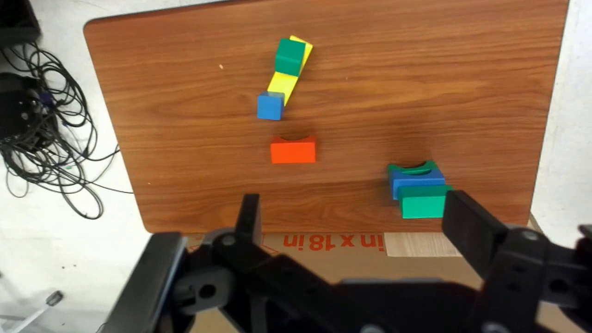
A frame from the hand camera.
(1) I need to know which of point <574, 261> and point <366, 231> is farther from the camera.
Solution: point <366, 231>
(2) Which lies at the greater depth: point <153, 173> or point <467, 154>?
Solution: point <153, 173>
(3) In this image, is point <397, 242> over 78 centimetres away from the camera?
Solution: no
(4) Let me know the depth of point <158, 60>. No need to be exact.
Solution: around 48 centimetres
